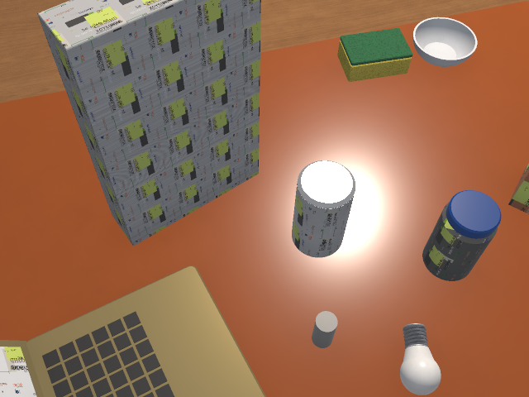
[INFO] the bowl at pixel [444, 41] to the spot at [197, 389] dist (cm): 67.5
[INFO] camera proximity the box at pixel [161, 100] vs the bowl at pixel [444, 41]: box
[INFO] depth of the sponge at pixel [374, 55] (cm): 89.0
